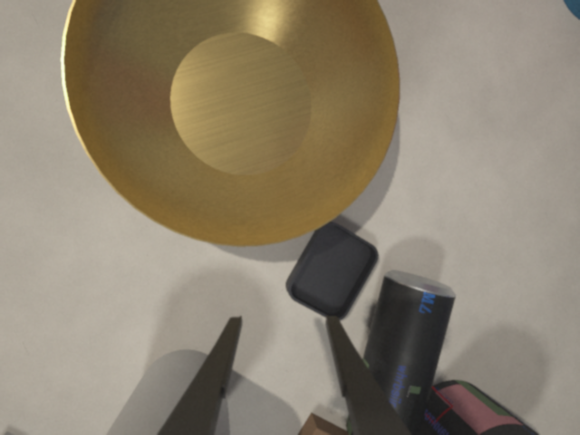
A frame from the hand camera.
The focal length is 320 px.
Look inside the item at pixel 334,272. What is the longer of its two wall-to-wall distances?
roughly 2.5 inches
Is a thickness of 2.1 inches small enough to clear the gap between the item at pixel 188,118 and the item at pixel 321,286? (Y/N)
N
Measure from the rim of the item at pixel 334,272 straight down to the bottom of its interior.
roughly 0.4 inches
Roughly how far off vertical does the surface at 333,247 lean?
roughly 90°
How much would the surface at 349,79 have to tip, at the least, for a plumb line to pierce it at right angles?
roughly 42°
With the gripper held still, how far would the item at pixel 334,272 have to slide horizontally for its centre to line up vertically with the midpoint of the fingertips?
roughly 2.3 inches
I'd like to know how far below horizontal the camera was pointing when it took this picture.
roughly 79°
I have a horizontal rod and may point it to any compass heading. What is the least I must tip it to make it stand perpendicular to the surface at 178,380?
roughly 4°
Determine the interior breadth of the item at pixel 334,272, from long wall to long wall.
roughly 2.0 inches
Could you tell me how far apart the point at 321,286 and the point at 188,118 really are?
roughly 6.5 inches
